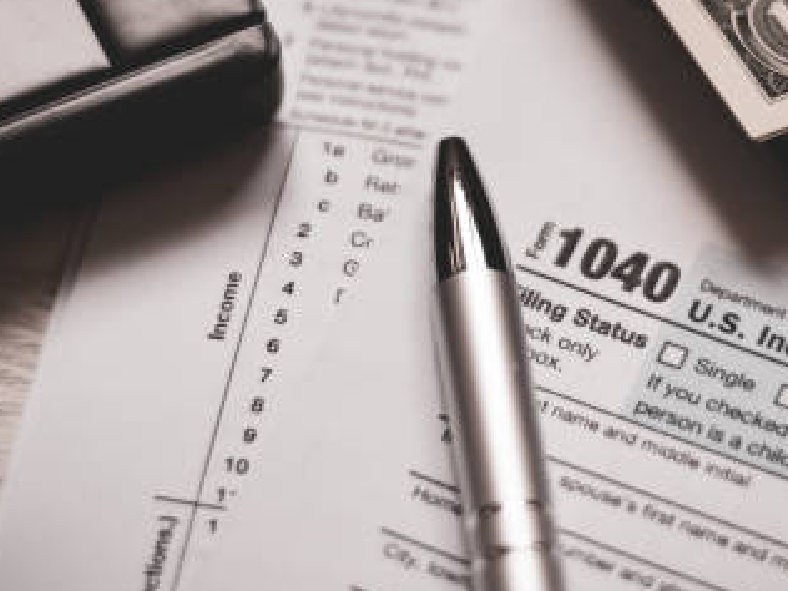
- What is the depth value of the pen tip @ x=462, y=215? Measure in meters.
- 0.200 m
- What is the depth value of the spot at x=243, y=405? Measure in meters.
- 0.204 m
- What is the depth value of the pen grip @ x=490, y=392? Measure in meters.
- 0.193 m
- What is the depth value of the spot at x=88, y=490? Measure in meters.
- 0.202 m
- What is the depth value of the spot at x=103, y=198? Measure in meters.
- 0.215 m
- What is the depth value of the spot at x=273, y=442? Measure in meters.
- 0.202 m
